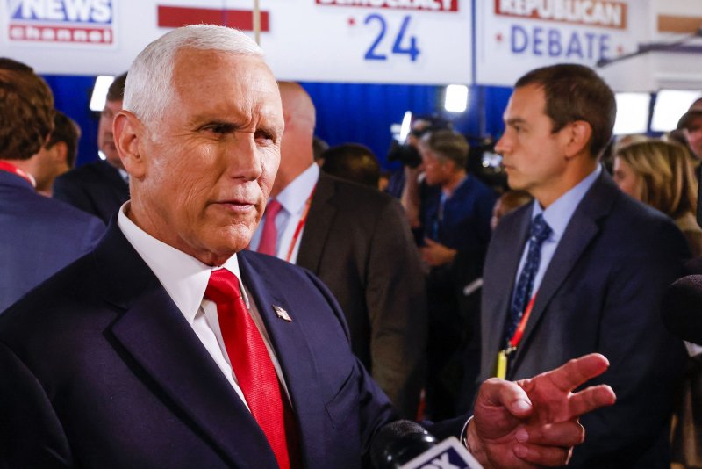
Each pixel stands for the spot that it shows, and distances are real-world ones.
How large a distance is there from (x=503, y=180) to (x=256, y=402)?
4.68m

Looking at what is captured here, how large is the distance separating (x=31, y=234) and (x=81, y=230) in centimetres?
12

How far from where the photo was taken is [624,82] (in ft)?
19.4

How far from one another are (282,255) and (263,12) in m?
2.05

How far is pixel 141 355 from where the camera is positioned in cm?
114

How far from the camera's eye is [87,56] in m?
3.82

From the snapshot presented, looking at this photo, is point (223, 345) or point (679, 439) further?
point (679, 439)

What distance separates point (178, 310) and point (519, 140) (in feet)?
5.00

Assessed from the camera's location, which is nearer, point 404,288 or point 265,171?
point 265,171

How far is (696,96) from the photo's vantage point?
9453mm

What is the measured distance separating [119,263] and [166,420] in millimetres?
248

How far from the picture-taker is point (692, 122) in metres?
3.24

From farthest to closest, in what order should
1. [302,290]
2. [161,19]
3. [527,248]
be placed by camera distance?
[161,19] → [527,248] → [302,290]

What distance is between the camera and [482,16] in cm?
442

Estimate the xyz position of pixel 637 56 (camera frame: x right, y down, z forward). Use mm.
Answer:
(1954, -1212, 5582)

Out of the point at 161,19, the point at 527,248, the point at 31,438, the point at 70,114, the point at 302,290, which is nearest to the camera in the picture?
the point at 31,438

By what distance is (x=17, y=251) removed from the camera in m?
2.01

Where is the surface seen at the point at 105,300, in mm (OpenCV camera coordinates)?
(-352, 95, 1174)

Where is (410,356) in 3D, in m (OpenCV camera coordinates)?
(0.19, 0.39, 2.61)

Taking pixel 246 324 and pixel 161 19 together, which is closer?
pixel 246 324

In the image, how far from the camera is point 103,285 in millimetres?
1193

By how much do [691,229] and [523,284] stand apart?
81cm

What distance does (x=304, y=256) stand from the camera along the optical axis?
8.37 ft
